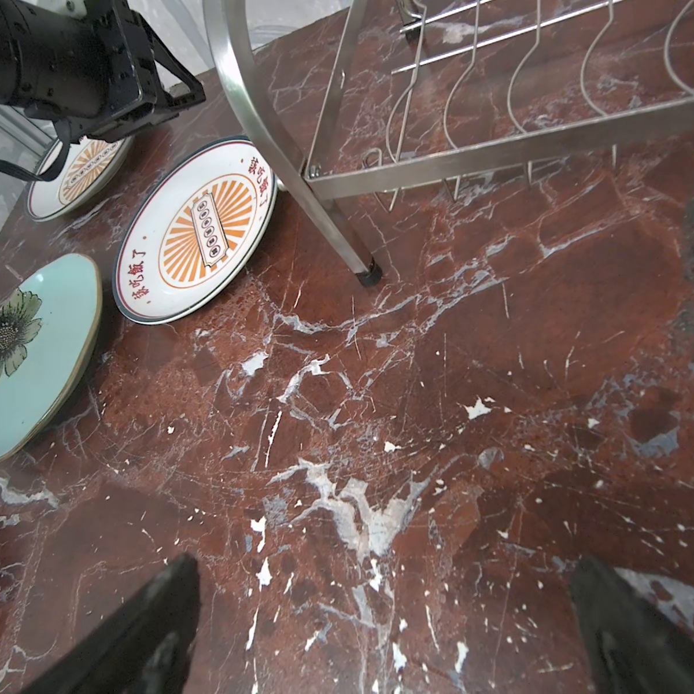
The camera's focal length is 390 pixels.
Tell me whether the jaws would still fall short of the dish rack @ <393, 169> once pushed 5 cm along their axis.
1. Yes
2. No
1. Yes
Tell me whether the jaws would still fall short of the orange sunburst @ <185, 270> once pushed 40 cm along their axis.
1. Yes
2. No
2. No
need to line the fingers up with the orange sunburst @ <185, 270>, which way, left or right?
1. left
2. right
1. left
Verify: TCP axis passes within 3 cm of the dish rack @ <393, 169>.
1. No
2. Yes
1. No
